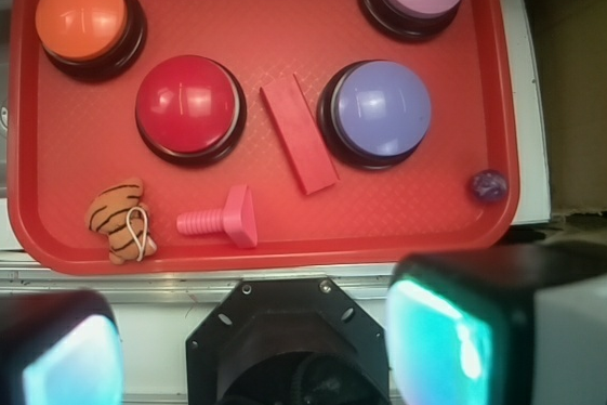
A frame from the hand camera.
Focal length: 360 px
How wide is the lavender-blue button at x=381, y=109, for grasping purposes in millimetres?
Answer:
76 mm
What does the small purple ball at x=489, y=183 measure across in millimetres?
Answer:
Best guess: 29 mm.
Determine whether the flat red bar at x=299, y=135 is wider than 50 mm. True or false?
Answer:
False
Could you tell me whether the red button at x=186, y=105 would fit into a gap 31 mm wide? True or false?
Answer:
False
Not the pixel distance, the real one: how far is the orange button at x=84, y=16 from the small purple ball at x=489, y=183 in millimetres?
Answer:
Roughly 337 mm in a straight line.
